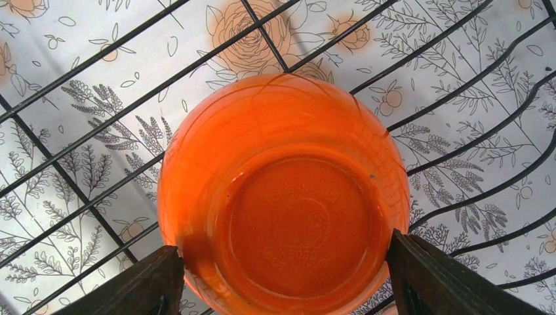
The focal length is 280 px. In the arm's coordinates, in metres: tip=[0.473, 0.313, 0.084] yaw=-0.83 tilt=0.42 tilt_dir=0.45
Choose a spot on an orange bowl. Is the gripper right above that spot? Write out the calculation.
Orange bowl: pixel (284, 189)
Going straight down, the gripper lands at: (284, 260)
Offset right in the picture ≈ 0.000 m
Offset up in the picture ≈ 0.025 m
Picture right, in the arm's axes = (cos(yaw), sin(yaw)) = (cos(-0.83), sin(-0.83)) = (0.675, -0.738)
Picture up, in the arm's axes = (-sin(yaw), cos(yaw)) = (0.738, 0.675)
Move = offset right · picture right + offset up · picture up = 0.000 · (0.675, -0.738) + 0.025 · (0.738, 0.675) = (0.018, 0.017) m
New position = tip + move = (0.473, 0.313) + (0.018, 0.017) = (0.491, 0.330) m
Length of the move = √(0.018² + 0.017²) = 0.025 m
Lined up (within 0.02 m)? 0.025 ≥ 0.02, so no
